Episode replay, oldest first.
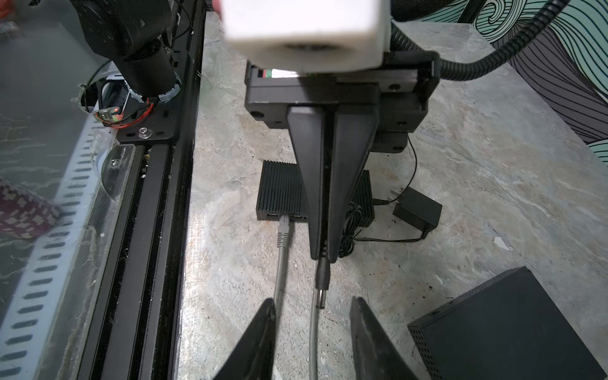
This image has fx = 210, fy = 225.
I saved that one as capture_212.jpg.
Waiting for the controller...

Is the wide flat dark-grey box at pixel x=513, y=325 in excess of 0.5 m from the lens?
No.
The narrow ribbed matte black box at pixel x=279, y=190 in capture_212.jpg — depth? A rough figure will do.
I'd say 0.26 m.
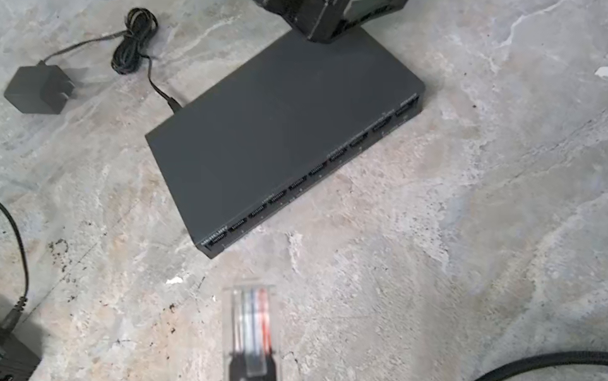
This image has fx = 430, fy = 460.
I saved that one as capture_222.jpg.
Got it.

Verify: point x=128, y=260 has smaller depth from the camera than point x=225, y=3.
Yes.
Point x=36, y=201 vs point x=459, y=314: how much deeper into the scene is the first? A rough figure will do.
Point x=36, y=201 is 0.12 m farther back.
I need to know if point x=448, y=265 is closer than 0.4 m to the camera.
Yes.
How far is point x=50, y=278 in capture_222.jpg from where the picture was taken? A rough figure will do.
Estimated at 0.29 m.
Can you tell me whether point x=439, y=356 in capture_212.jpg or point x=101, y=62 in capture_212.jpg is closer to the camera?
Point x=439, y=356 in capture_212.jpg is closer.
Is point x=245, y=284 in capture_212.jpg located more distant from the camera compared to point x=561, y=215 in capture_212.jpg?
No.
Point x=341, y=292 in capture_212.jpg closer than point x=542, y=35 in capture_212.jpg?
Yes.
